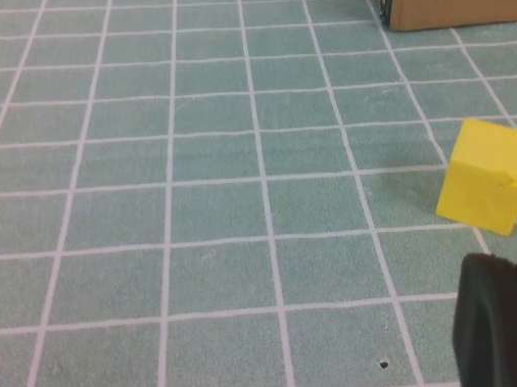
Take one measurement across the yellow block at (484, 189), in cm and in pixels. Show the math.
Actual span ≈ 4.8 cm
Endpoints: (474, 225), (503, 126)
Apparent span = √((503 − 474)² + (225 − 126)²) = 103 px
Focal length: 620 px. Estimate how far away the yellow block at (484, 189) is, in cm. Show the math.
Depth = focal length × actual span / apparent span = 620 × 4.8 / 103 = 28.9 cm
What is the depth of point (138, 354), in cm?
24.6
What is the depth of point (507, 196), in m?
0.276
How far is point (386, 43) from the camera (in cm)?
42.3
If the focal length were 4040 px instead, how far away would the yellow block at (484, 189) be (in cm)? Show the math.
Depth = focal length × actual span / apparent span = 4040 × 4.8 / 103 = 188.3 cm
